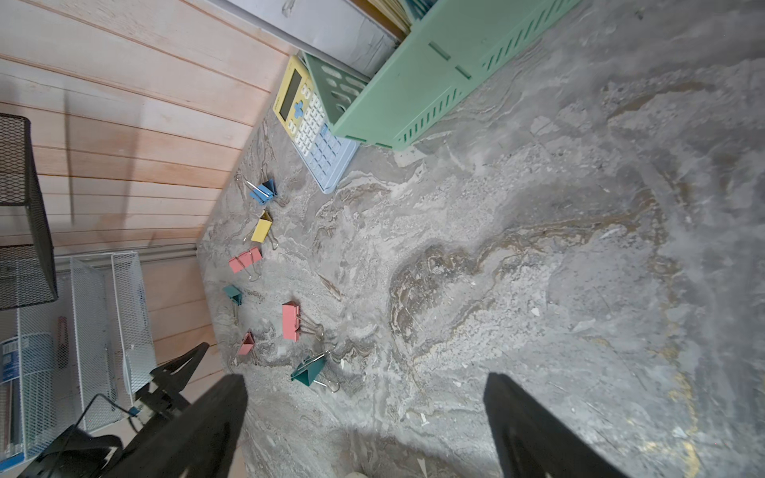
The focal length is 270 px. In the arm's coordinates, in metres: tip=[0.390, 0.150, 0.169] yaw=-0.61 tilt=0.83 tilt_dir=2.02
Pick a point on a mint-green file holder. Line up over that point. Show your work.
Mint-green file holder: at (414, 95)
Spot straight below the gripper: (508, 292)
Offset right in the image ≈ -0.052 m
Offset up in the image ≈ 0.136 m
Image right, in the arm's axes = (cos(yaw), sin(yaw)) = (cos(-0.61), sin(-0.61)) = (0.820, -0.573)
Image up, in the arm's axes = (-sin(yaw), cos(yaw)) = (0.573, 0.820)
Move = offset right · image right + offset up · image up = -0.052 · (0.820, -0.573) + 0.136 · (0.573, 0.820) = (0.035, 0.141) m
Target = tip + move = (0.390, 0.150) + (0.035, 0.141) = (0.425, 0.291) m
Distance to move = √(0.035² + 0.141²) = 0.145 m
Lined up already (within 0.02 m)? 0.145 ≥ 0.02, so no
